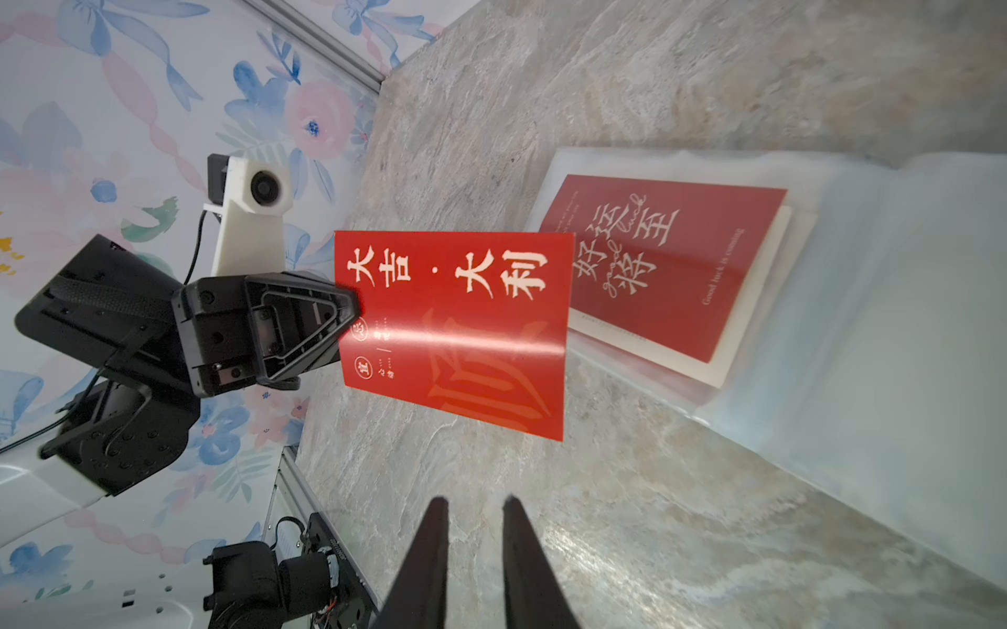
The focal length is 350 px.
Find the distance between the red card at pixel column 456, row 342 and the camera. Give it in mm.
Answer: Approximately 182 millimetres.
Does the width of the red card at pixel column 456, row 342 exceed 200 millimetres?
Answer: No.
